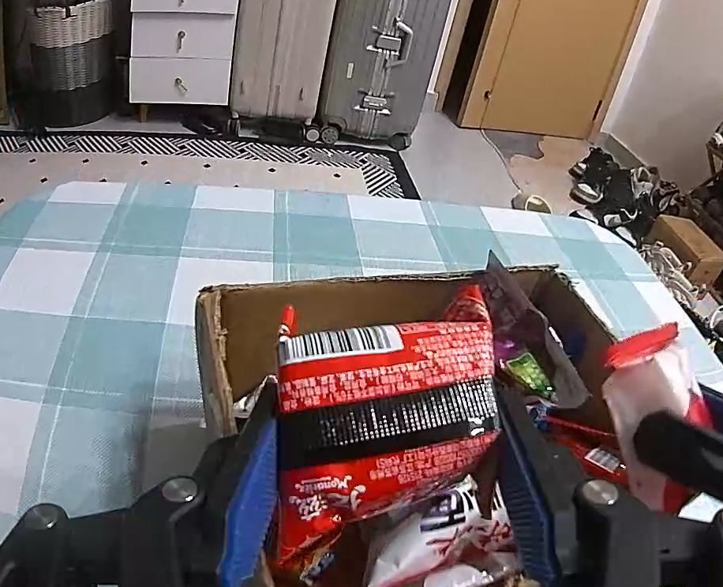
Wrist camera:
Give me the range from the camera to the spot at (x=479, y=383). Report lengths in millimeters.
Roughly 113mm
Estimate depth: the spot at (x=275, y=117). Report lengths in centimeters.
Roughly 181.4cm
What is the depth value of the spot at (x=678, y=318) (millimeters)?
Roughly 546mm
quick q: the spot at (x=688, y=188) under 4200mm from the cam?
Yes
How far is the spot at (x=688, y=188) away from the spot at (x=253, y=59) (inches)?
Roughly 86.0in
